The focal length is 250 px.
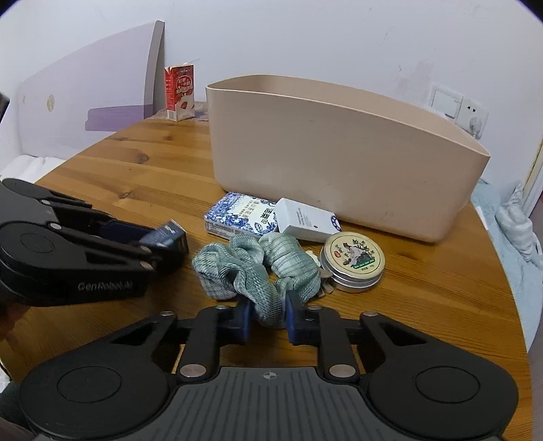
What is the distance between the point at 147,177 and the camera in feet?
1.001

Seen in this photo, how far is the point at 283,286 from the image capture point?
13.9 centimetres

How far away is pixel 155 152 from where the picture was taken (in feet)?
1.209

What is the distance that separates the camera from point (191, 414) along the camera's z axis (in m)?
0.042

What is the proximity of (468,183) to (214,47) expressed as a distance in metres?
0.714

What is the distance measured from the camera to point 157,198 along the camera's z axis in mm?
269

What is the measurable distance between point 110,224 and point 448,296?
294 mm

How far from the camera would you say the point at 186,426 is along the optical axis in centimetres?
3.8

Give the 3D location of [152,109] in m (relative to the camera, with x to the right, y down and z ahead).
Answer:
(-0.376, -0.419, 0.679)

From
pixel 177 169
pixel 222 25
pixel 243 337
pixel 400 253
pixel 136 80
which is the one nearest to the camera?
pixel 243 337

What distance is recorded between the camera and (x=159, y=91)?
26.95 inches

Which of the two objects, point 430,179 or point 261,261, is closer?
point 261,261

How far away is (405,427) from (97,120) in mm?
1084

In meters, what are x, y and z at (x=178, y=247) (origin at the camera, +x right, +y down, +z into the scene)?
(-0.072, 0.007, 0.192)

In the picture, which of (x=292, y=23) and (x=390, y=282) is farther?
(x=292, y=23)

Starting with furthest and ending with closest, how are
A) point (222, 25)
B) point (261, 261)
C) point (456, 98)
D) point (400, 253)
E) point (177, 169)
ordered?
1. point (222, 25)
2. point (456, 98)
3. point (177, 169)
4. point (400, 253)
5. point (261, 261)

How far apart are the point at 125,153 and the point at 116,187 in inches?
5.02

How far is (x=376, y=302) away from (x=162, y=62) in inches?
34.83

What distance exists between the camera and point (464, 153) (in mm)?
155

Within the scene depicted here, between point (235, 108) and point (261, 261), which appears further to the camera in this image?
point (235, 108)

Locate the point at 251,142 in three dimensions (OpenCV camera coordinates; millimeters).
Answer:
(-16, -86, 217)

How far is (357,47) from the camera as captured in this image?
1.493 feet

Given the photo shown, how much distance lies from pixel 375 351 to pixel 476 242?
308 mm
